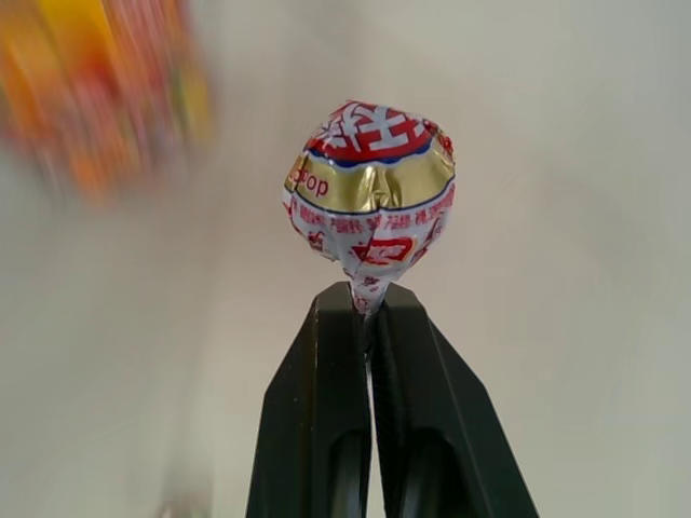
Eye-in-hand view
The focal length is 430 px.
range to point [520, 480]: 57 millimeters
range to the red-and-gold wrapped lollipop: 71 millimeters
